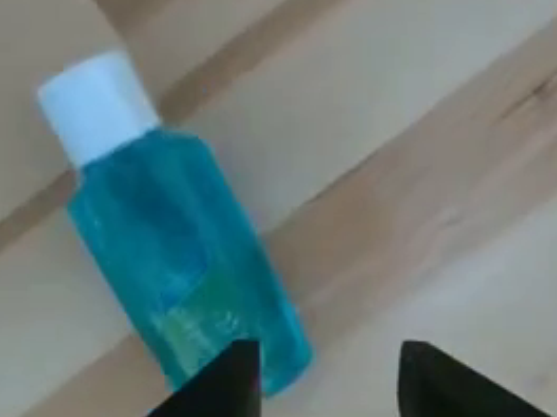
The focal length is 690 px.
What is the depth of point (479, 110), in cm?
17.3
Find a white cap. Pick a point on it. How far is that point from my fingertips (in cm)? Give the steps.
Where the fingertips would meet: at (331, 365), depth: about 10.9 cm
White cap: at (93, 102), depth: about 14.3 cm
Ahead = object depth - fingertip depth = 14.3 - 10.9 = 3.4 cm
Right of the fingertips: about -4.6 cm
Down from the fingertips: about -4.9 cm
Total distance = sqrt(ahead^2 + right^2 + down^2) = sqrt(3.4^2 + (-4.6)^2 + (-4.9)^2) = 7.5 cm
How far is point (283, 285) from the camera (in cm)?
17.8
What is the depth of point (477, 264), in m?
0.182
